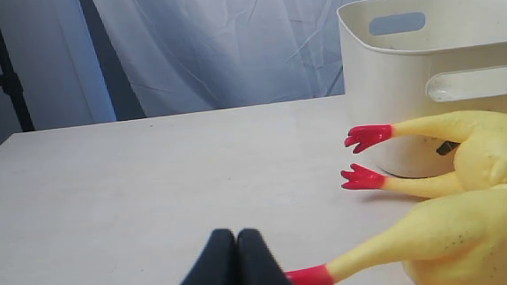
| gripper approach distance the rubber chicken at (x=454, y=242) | 14 cm |
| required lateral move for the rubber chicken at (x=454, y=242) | Right |
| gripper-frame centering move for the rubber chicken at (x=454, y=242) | Right 14 cm / down 8 cm |
